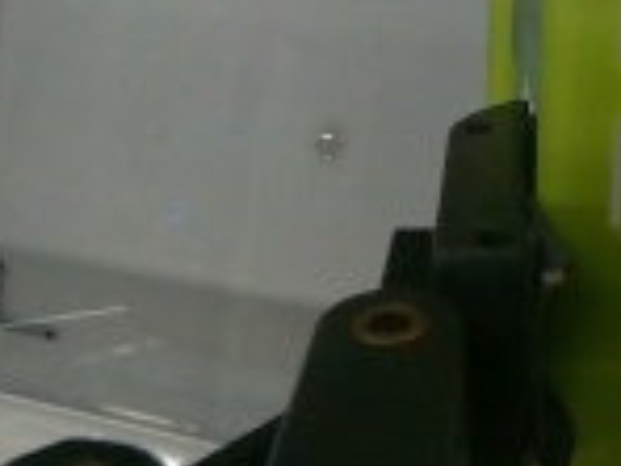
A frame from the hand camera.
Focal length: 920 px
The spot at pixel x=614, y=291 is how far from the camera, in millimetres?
83 mm
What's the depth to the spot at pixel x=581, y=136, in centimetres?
7.9 cm
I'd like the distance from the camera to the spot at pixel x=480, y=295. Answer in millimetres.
76 mm
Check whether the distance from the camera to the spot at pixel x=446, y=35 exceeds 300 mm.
nope
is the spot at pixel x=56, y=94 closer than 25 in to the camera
yep
